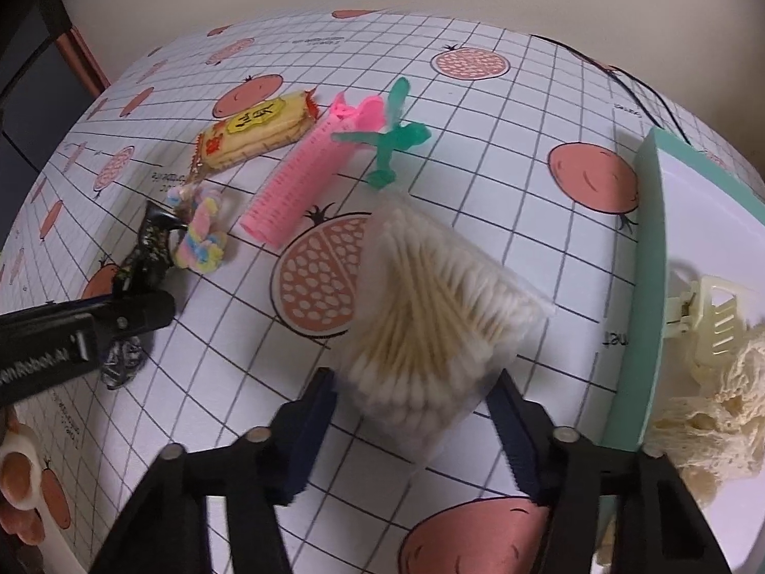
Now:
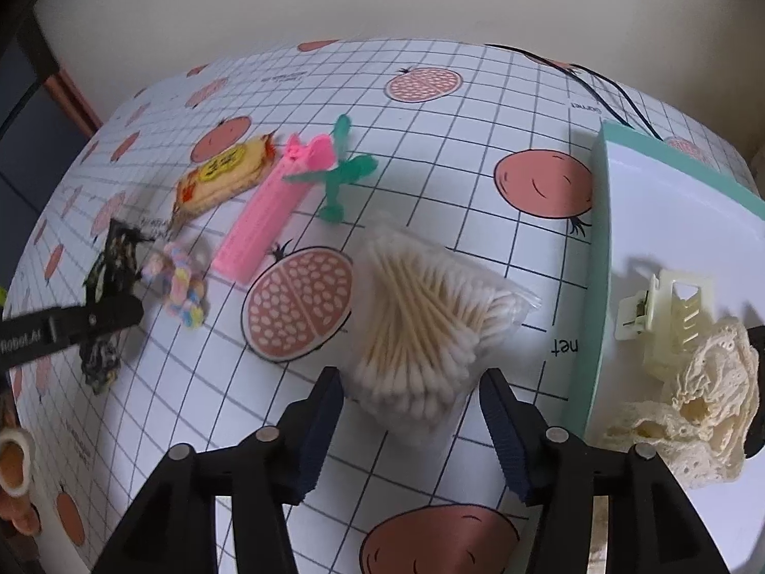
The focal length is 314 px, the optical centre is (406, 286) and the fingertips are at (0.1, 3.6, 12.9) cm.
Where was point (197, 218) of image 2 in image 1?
[219, 174]
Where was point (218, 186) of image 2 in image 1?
[250, 140]
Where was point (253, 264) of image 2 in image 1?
[288, 227]
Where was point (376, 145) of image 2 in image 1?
[426, 116]
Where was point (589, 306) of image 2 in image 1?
[638, 303]
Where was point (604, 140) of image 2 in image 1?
[656, 148]
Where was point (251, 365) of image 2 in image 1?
[281, 340]
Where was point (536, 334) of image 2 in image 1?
[589, 325]
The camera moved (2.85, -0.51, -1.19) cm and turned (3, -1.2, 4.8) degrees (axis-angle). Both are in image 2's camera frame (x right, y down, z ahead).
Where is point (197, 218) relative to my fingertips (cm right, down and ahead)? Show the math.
Match in image 1: (219, 174)
Lens distortion: too large to triangulate
Depth ≈ 19.6 cm
Right of the camera ≈ -15.9 cm
Down from the camera ≈ -5.2 cm
From the fingertips = (right, down, depth) - fingertips = (-15.9, -5.2, 19.6) - (0.1, 3.6, 12.9) = (-16.0, -8.8, 6.7) cm
Between the fingers? no
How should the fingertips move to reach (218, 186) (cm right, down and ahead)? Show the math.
Match in image 1: (250, 140)
Lens distortion: too large to triangulate
Depth ≈ 17.8 cm
Right of the camera ≈ -12.8 cm
Down from the camera ≈ -6.8 cm
From the fingertips = (right, down, depth) - fingertips = (-12.8, -6.8, 17.8) - (0.1, 3.6, 12.9) = (-12.9, -10.4, 4.9) cm
Between the fingers? no
